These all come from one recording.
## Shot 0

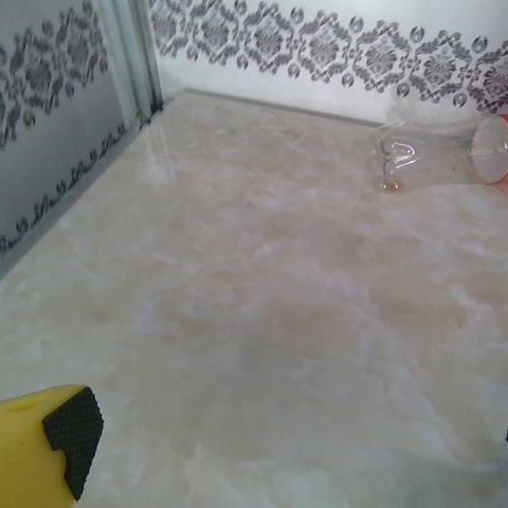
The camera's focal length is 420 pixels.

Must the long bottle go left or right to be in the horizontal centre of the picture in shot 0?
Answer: left
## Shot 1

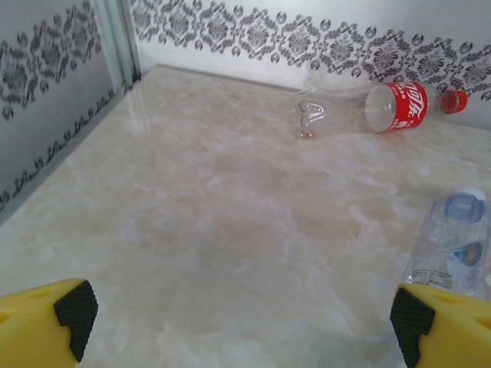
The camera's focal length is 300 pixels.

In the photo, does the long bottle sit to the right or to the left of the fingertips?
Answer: right
